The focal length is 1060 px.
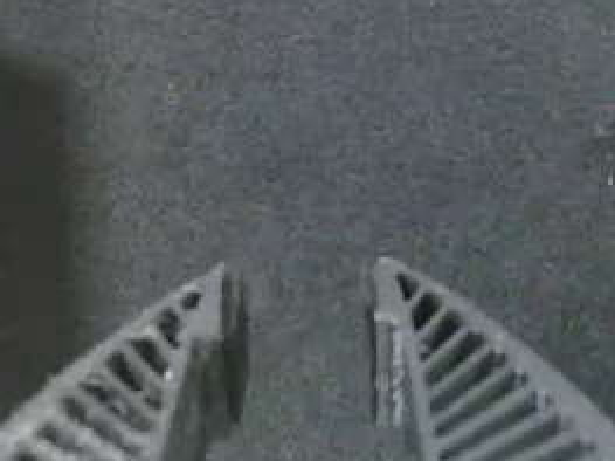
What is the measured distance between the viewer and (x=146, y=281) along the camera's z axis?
0.235 m

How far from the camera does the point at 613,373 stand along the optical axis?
21.0cm

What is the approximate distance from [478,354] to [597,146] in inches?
5.37

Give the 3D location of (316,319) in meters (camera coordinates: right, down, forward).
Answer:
(0.002, 0.019, 0.224)

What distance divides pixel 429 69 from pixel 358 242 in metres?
0.051

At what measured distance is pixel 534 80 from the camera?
250mm

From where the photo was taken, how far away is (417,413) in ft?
0.354

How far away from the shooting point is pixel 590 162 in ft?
0.775

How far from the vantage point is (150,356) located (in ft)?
0.388

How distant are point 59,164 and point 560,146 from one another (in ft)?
0.387

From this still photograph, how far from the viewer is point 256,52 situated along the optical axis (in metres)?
0.267

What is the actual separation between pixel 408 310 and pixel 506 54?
0.147m

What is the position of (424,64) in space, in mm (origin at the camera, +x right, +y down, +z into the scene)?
(29, -41, 257)

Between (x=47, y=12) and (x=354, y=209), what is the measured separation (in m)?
0.108

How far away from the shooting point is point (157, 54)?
0.888ft

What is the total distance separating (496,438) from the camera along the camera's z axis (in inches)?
4.06

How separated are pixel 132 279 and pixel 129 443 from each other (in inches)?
5.25

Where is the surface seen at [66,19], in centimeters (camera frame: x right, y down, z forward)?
(-6.4, -5.6, 28.2)
